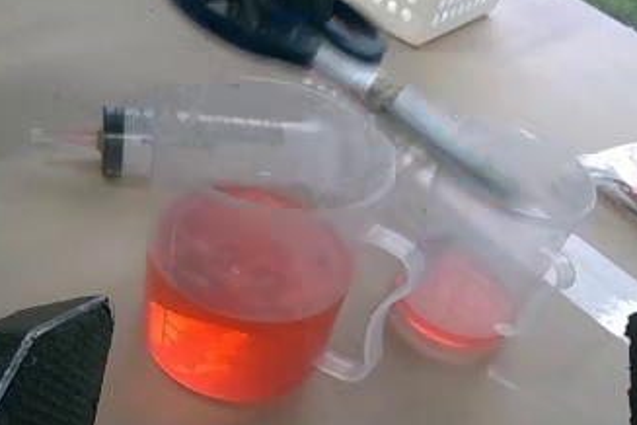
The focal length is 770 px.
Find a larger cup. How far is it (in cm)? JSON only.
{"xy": [217, 332], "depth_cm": 29.3}
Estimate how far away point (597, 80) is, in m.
0.618
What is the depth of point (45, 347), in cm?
8.0
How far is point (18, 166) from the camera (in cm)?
38.7
